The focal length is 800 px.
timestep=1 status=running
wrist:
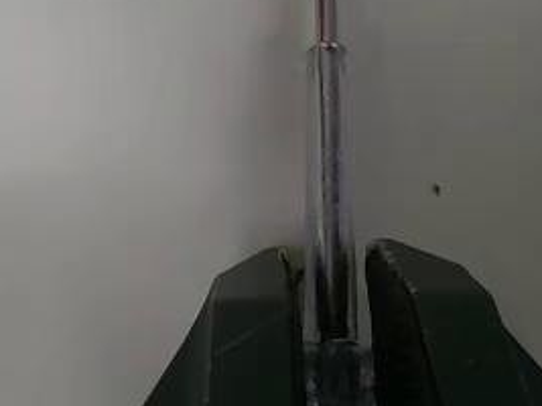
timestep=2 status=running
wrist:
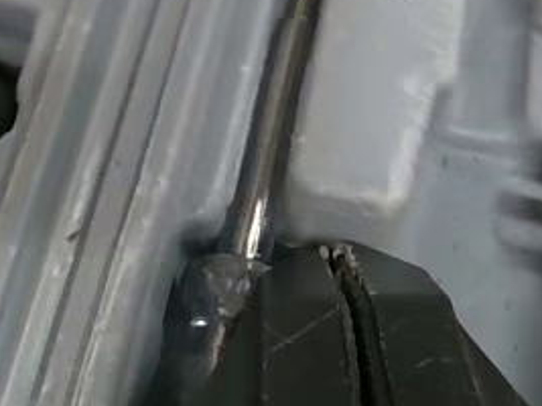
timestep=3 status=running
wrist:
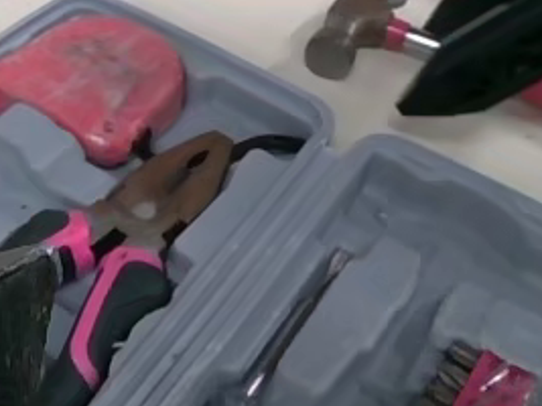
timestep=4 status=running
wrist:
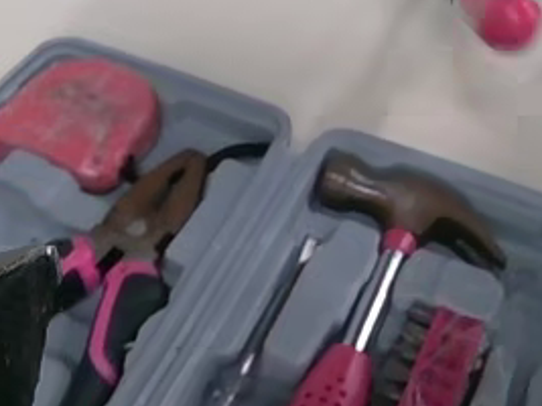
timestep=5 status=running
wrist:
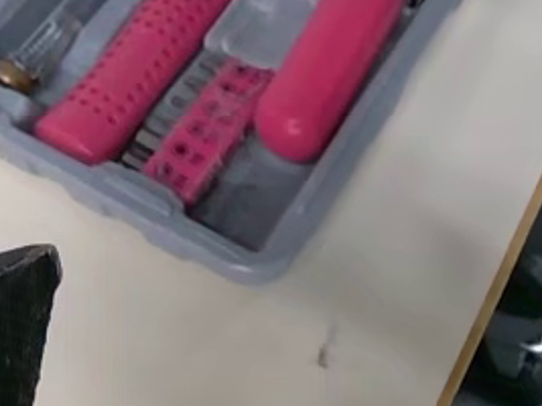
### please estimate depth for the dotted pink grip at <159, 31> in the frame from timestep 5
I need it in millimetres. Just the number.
238

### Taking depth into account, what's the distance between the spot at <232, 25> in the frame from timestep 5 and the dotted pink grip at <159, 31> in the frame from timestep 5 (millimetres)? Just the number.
22

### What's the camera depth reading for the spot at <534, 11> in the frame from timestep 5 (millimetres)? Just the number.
273

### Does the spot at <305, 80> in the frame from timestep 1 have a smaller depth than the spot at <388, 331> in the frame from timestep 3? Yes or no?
Yes.

